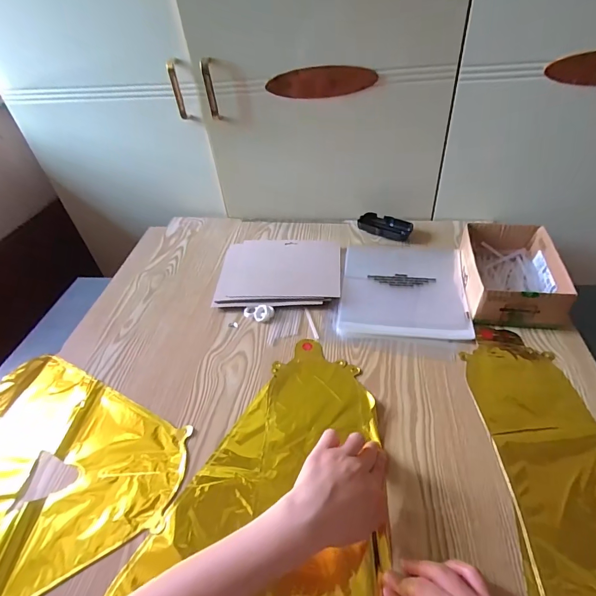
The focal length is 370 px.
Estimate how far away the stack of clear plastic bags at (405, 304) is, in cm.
63.6
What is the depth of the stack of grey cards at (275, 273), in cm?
67.9
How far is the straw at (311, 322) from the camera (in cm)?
59.3
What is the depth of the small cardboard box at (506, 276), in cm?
58.6
